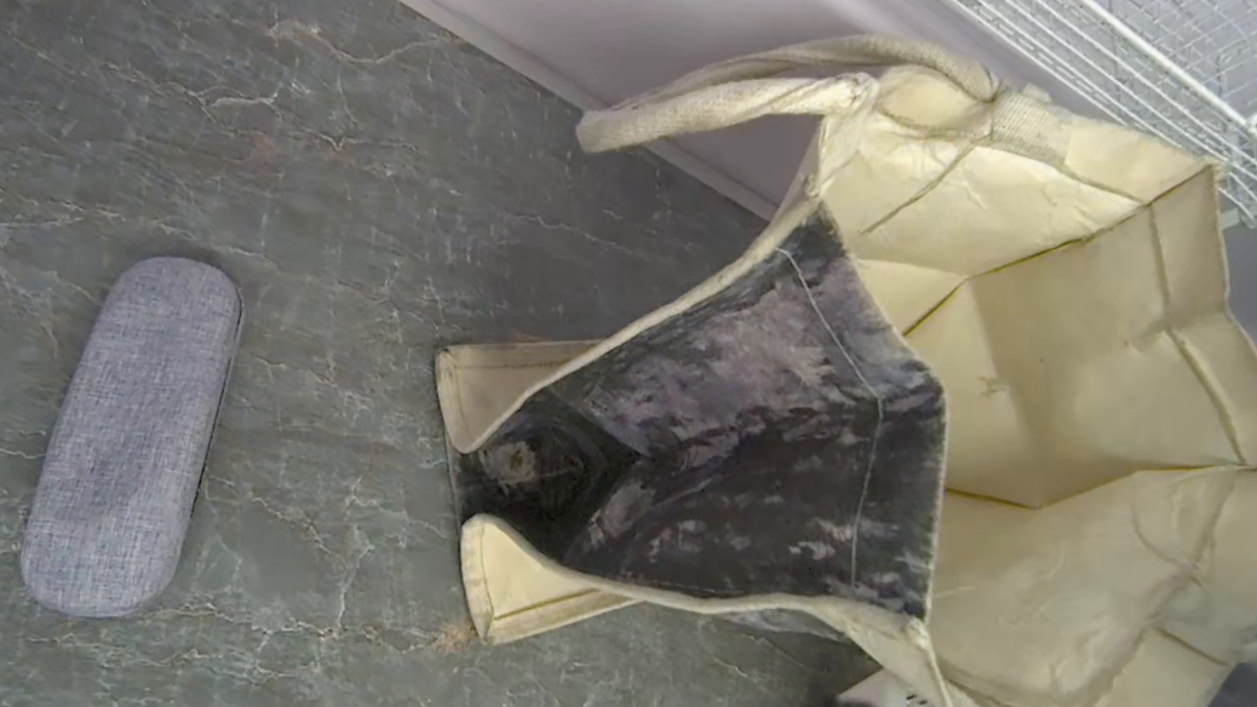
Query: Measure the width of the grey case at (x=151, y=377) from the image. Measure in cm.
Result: 6.4 centimetres, roughly.
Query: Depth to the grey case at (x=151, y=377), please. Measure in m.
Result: The depth is 0.378 metres.
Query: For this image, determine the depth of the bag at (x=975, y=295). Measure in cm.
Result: Its depth is about 47.4 centimetres.
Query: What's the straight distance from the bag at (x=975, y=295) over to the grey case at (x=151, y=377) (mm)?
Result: Straight line: 446 millimetres.
